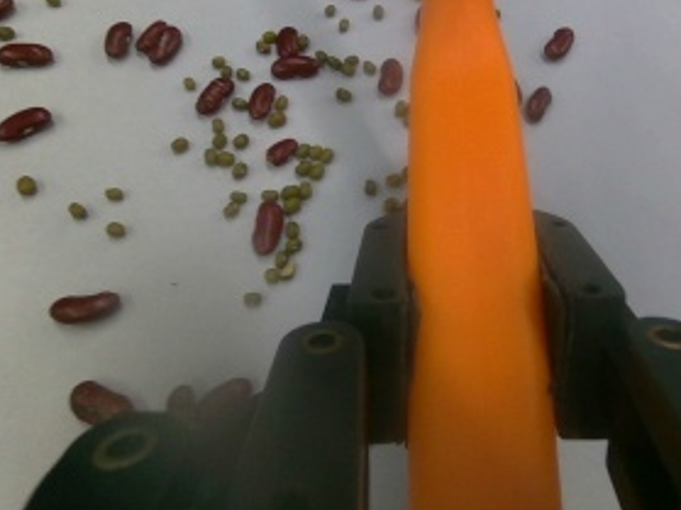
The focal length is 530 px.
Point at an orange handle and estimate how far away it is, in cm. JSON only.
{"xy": [482, 438], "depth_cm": 7.3}
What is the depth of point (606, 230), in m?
0.170
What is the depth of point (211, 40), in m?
0.188
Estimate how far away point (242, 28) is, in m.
0.192
